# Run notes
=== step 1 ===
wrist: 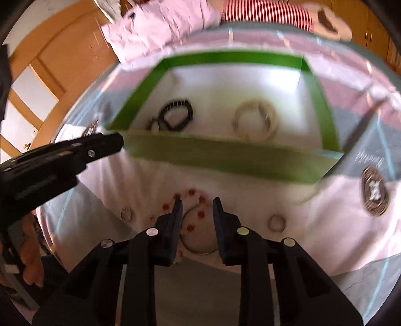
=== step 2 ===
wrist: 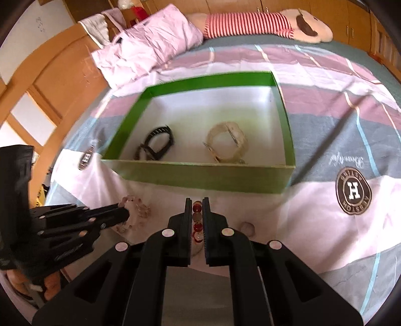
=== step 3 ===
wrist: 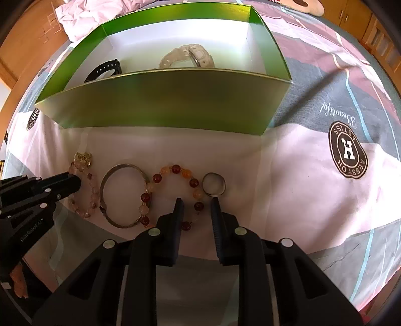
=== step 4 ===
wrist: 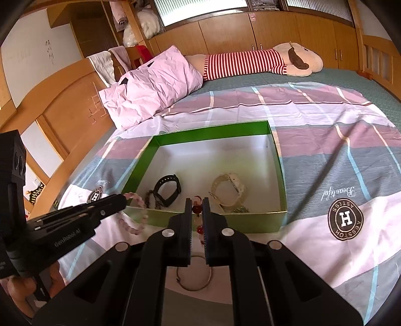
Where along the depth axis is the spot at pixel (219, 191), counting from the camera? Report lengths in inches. It's roughly 11.5 inches from the lens.
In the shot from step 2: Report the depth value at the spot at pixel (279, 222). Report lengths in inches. Roughly 6.5 inches from the viewpoint.
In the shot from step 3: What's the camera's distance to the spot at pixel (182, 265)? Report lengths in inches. Looks like 4.3 inches.
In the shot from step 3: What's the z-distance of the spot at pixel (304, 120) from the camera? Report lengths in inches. It's 5.2 inches away.
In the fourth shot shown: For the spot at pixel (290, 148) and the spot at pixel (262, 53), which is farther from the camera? It would be the spot at pixel (262, 53).
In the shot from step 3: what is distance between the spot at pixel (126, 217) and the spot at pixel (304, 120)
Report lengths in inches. Around 8.1 inches.
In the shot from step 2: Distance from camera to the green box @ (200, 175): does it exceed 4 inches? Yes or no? yes
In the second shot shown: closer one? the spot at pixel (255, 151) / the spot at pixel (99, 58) The spot at pixel (255, 151) sits closer.
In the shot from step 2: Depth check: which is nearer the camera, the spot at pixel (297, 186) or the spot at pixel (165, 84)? The closer one is the spot at pixel (297, 186).
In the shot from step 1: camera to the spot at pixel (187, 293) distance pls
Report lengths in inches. 5.2 inches from the camera.
